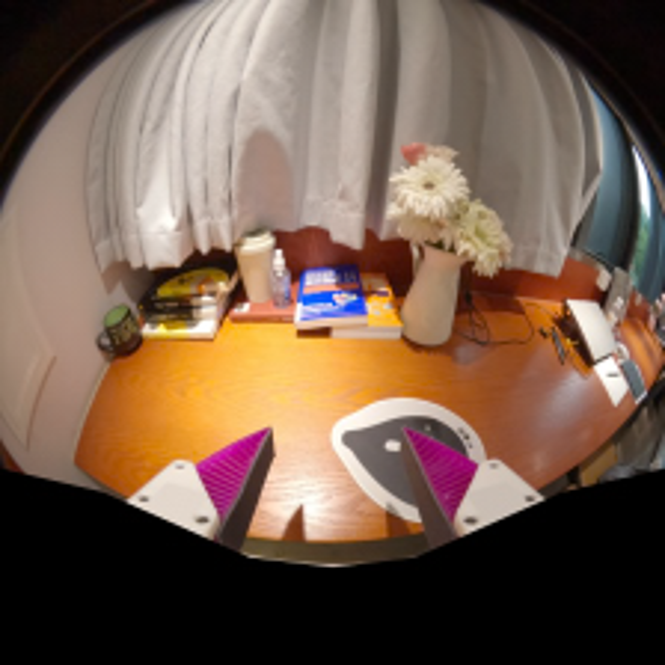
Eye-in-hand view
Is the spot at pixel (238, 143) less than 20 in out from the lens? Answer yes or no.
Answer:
Yes
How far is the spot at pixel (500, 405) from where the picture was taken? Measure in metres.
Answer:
About 0.417 m
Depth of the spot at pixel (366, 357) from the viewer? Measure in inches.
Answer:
About 20.1 in
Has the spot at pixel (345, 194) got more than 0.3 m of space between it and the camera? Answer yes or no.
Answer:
Yes
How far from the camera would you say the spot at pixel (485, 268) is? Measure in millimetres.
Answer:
About 339 mm
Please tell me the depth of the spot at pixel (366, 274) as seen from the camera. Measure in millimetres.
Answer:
About 671 mm
